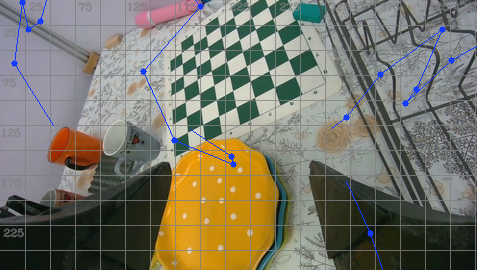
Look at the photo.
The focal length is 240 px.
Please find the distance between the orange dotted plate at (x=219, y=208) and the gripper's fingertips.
The separation between the fingertips and the orange dotted plate at (x=219, y=208) measures 18.9 centimeters.
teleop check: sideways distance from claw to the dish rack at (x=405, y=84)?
The lateral move that lines the hand up with the dish rack at (x=405, y=84) is 20.3 centimeters right.
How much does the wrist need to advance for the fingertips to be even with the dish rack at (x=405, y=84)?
Looking down the gripper's axis, the fingertips are behind the dish rack at (x=405, y=84) by 15.9 centimeters.
